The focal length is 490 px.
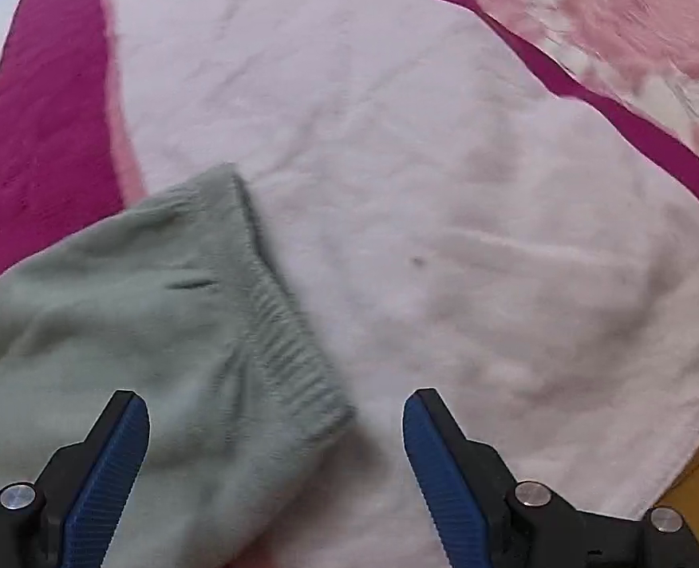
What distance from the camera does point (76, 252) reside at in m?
0.19

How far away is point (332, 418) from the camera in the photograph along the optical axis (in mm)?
137

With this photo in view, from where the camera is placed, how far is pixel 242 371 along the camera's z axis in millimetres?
152

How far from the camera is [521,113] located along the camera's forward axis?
0.618 ft

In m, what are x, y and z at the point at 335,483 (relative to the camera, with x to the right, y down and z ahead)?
(-0.003, 0.060, 0.140)

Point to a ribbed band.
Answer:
[285, 351]

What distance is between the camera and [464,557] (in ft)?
0.24

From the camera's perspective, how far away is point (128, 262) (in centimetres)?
18.2

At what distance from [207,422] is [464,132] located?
0.14 metres

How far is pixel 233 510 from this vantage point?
0.13m

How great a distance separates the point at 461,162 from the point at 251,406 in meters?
0.12

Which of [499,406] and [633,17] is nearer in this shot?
[499,406]

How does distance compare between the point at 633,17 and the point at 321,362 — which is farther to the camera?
the point at 633,17

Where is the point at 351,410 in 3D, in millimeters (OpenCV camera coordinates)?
(1, 36, 138)

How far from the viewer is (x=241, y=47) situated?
271mm

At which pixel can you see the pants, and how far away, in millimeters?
(53,375), 178 millimeters

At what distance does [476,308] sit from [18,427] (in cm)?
19.3

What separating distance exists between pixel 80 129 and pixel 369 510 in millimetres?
297

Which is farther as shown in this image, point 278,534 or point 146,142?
point 146,142
